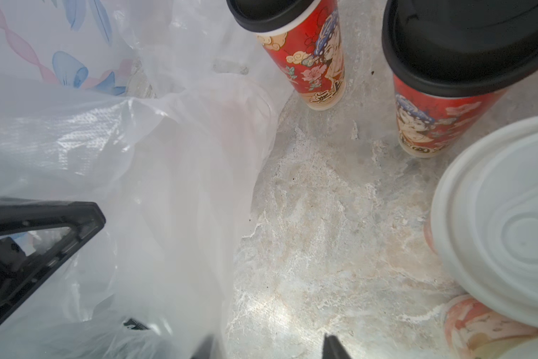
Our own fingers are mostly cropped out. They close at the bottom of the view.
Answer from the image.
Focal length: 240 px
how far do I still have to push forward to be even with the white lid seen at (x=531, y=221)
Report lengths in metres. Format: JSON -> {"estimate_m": 0.027}
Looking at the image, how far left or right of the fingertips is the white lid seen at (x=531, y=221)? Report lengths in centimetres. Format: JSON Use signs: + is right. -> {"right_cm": 10.8}
